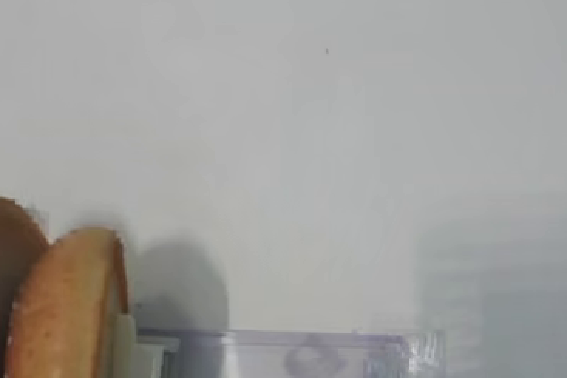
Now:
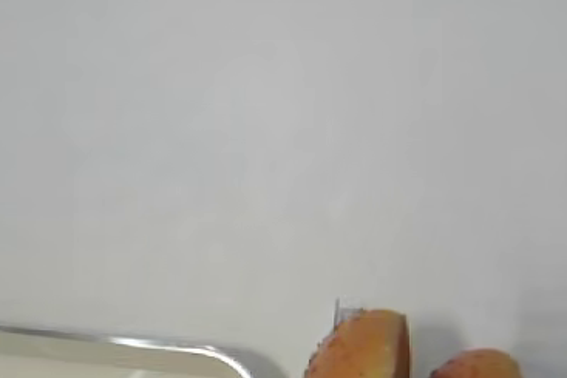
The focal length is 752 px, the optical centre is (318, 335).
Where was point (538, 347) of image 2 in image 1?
[195, 231]
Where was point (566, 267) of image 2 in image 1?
[216, 155]
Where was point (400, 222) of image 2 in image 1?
[63, 119]
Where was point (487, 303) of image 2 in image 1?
[147, 192]
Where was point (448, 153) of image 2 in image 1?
[103, 48]
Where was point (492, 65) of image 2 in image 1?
out of view
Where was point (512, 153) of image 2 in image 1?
[161, 47]
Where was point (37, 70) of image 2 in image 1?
out of view
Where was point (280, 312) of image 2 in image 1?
out of view
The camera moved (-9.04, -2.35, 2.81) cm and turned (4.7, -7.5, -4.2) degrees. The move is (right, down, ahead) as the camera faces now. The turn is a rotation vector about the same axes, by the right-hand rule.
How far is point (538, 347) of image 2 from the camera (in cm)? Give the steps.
Match in image 1: (195, 231)
Lens distortion: small
Without the rotation = (195, 231) rotated by (-4.7, 7.5, 4.2) degrees = (301, 289)
Shift in x = 301 − 538 = -237 px
Pixels from centre = 301 − 318 = -17 px
Depth = (focal length × move right − pixels from centre × move ahead) / shift = (752 × (-9.04) − (-17) × 2.81) / (-237) = (-6798.08 − (-47.77)) / (-237) = -6750.31 / (-237) = 28.5 cm
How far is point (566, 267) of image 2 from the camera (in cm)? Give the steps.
Match in image 1: (216, 155)
Lens distortion: small
Without the rotation = (216, 155) rotated by (-4.7, 7.5, 4.2) degrees = (327, 217)
Shift in x = 327 − 566 = -239 px
Pixels from centre = 327 − 318 = 9 px
Depth = (focal length × move right − pixels from centre × move ahead) / shift = (752 × (-9.04) − 9 × 2.81) / (-239) = (-6798.08 − 25.29) / (-239) = -6823.37 / (-239) = 28.5 cm
